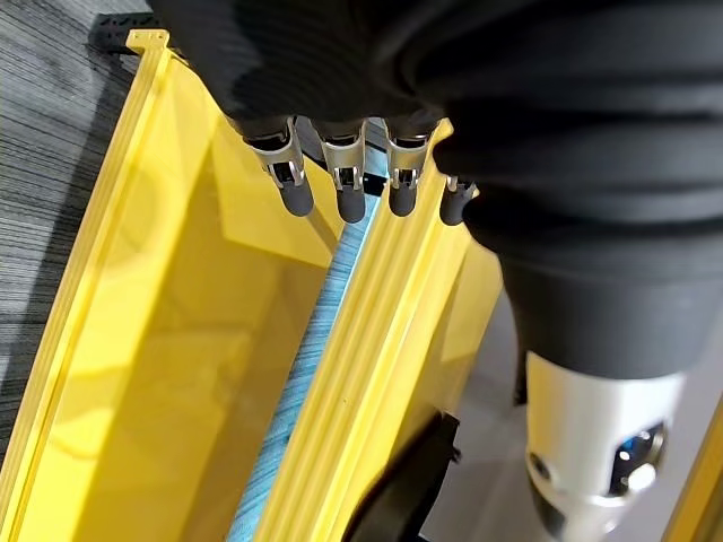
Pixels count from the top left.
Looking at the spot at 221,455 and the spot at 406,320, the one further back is the spot at 221,455.
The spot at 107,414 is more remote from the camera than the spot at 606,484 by 0.37 metres.
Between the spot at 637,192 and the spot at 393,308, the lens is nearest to the spot at 637,192.
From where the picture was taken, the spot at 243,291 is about 0.56 metres away.
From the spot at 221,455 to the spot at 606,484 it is 0.68 metres.
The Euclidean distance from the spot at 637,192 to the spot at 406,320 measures 0.18 metres.
